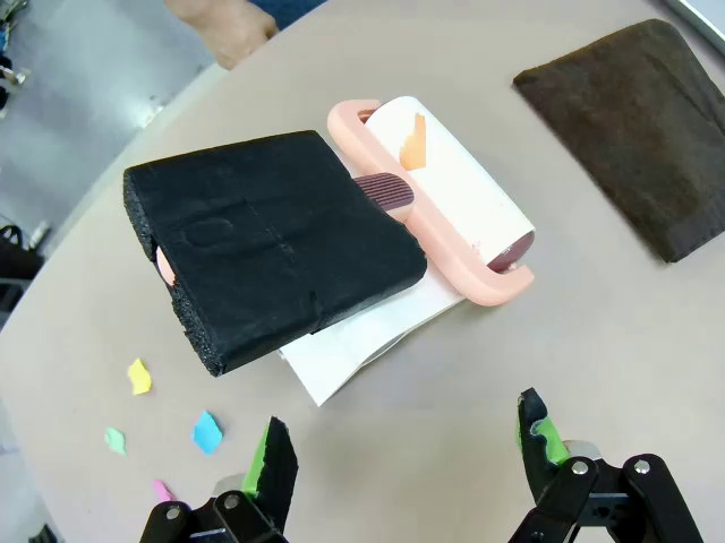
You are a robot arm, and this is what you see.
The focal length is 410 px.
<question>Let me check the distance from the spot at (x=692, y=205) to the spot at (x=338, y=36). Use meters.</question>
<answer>~0.290 m</answer>
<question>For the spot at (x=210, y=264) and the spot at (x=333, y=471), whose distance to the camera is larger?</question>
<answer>The spot at (x=333, y=471)</answer>
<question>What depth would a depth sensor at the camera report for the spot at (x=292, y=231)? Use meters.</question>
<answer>~0.139 m</answer>
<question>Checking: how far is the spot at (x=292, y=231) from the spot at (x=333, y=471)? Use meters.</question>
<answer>~0.163 m</answer>
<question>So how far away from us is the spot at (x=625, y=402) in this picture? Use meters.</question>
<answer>~0.208 m</answer>
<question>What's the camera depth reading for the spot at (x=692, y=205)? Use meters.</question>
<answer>~0.207 m</answer>
